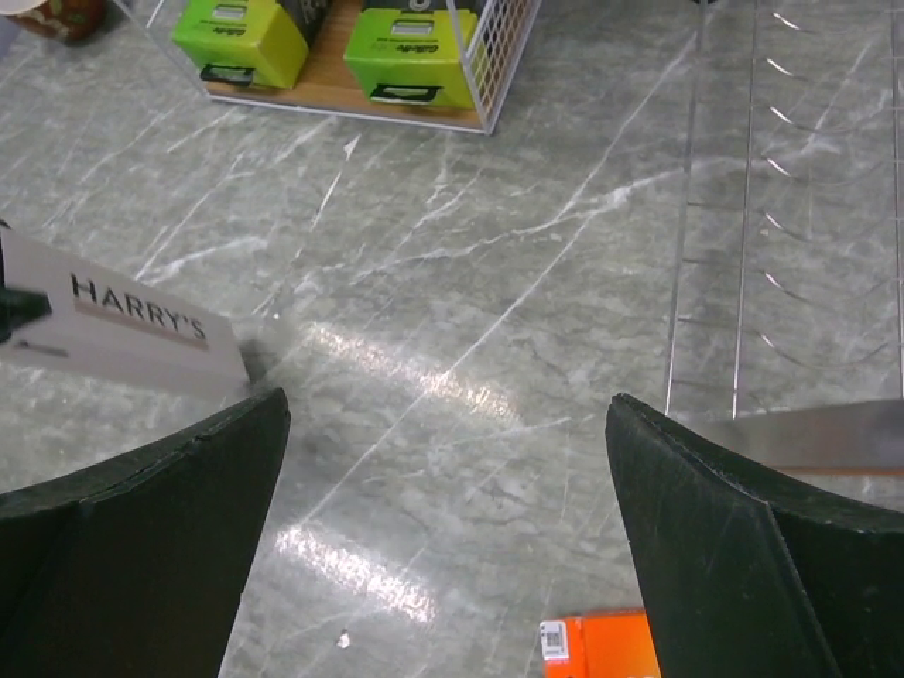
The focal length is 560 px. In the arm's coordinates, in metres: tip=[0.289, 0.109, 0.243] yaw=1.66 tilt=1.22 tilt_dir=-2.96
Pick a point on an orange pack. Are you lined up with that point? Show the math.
Orange pack: at (608, 646)
Where the gripper would land if lowered straight down: (547, 478)
Error right in the picture: about 0.033 m
Error up in the picture: about -0.093 m
Picture right, in the arm's axes = (cos(yaw), sin(yaw)) = (cos(1.66), sin(1.66)) = (-0.089, 0.996)
Picture up, in the arm's axes = (-sin(yaw), cos(yaw)) = (-0.996, -0.089)
Move = error right * picture right + error up * picture up = 0.033 * (-0.089, 0.996) + (-0.093) * (-0.996, -0.089) = (0.090, 0.041) m
New position = tip + move = (0.289, 0.109) + (0.090, 0.041) = (0.379, 0.150) m
Length of the move = sqrt(0.090^2 + 0.041^2) = 0.099 m
Lined up (within 0.02 m)? 0.099 >= 0.02, so no
